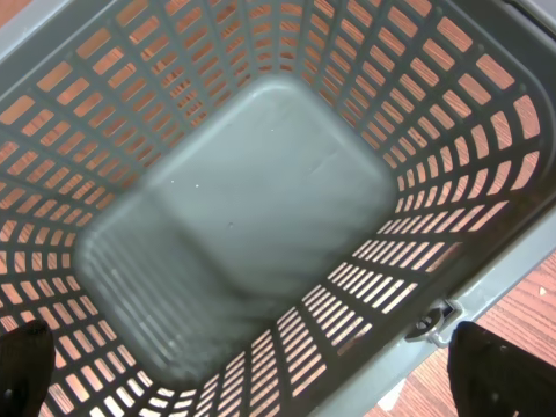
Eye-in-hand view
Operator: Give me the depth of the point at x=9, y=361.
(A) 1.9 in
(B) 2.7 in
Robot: B
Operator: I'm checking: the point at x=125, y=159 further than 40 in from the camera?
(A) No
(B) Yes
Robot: A
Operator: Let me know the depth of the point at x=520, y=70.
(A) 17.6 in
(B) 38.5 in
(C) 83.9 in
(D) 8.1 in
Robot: D
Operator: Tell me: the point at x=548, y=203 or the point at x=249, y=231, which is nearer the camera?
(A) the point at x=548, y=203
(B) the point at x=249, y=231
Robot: A
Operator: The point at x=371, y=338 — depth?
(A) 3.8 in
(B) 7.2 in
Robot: B
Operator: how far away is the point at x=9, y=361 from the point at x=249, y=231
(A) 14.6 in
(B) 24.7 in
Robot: A
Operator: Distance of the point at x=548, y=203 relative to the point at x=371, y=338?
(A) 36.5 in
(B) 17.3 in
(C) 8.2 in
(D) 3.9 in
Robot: D
